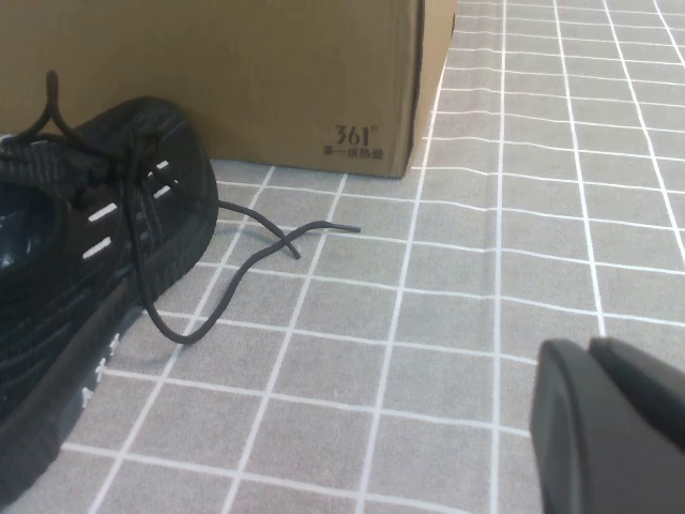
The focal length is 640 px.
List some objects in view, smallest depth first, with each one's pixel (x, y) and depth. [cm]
- black shoe: [99, 217], 28.5 cm
- brown cardboard box: [349, 86], 37.0 cm

